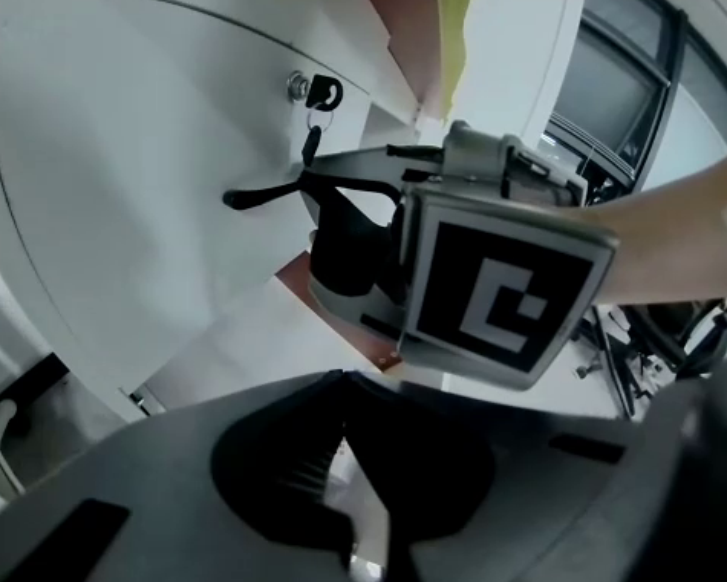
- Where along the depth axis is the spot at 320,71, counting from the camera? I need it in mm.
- approximately 118 millimetres
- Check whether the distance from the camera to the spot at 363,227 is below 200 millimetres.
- yes
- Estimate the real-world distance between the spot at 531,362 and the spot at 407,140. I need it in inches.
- approximately 29.7 inches
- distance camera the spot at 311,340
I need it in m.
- approximately 0.382 metres
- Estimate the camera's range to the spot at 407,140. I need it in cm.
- approximately 63.9 centimetres
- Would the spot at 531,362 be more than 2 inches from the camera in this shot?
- yes
